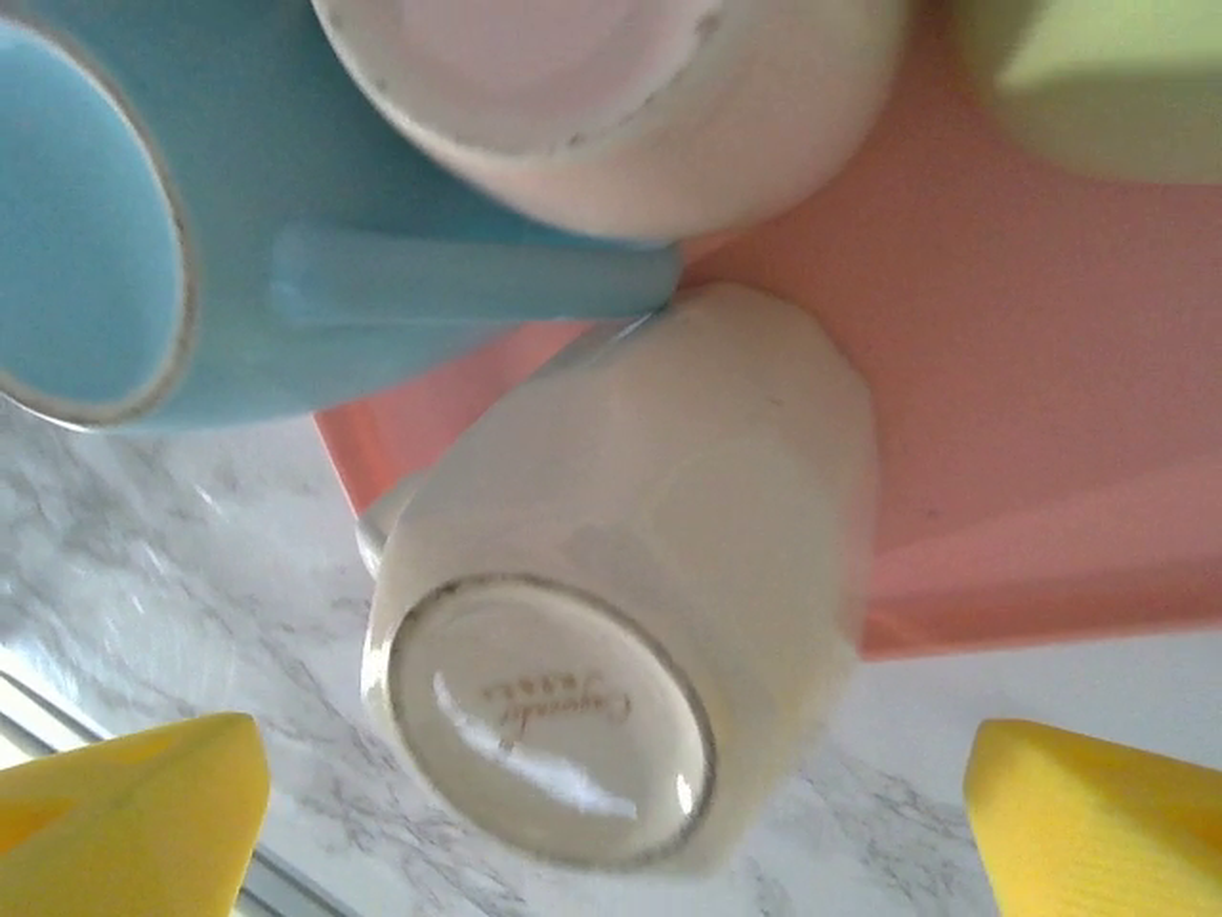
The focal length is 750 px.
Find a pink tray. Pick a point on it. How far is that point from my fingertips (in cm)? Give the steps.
Where the fingertips would meet: pixel (615, 754), depth: about 9.3 cm
Pink tray: pixel (993, 383), depth: about 16.8 cm
Ahead = object depth - fingertip depth = 16.8 - 9.3 = 7.5 cm
Right of the fingertips: about 8.6 cm
Down from the fingertips: about -5.4 cm
Straight-line distance = sqrt(ahead^2 + right^2 + down^2) = sqrt(7.5^2 + 8.6^2 + (-5.4)^2) = 12.6 cm
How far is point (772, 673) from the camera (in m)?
0.092
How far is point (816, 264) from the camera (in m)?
0.171
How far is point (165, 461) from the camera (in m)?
0.260
